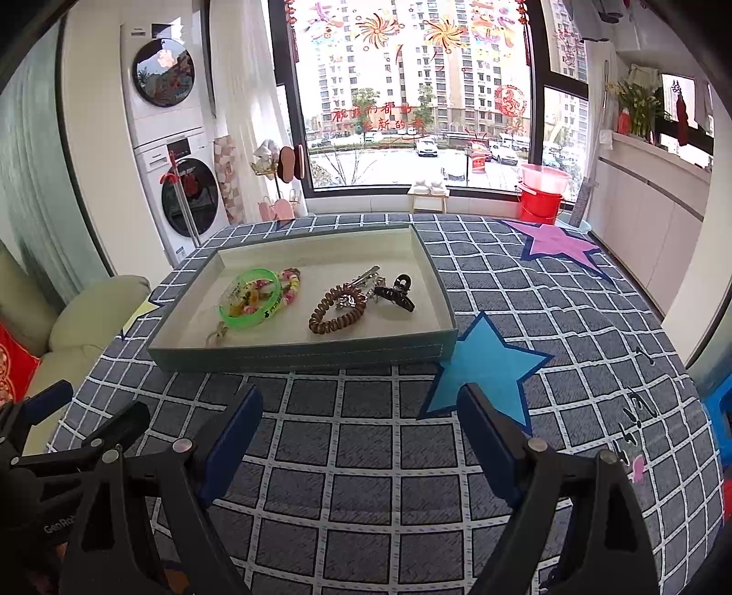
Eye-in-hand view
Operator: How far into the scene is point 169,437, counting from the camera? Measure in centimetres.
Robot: Approximately 18.2 centimetres.
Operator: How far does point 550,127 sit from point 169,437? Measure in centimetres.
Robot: Approximately 238.6 centimetres.
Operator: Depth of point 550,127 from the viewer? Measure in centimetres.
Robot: Approximately 132.5 centimetres.
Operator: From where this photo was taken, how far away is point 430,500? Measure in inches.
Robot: Approximately 5.5 inches.
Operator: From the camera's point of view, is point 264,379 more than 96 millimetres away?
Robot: Yes.
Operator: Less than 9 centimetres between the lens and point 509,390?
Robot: No.
